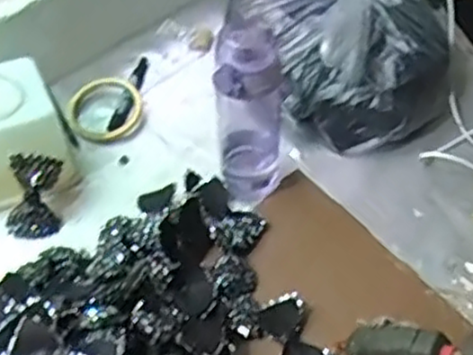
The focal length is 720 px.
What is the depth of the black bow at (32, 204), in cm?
80.2
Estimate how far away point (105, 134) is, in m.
0.895
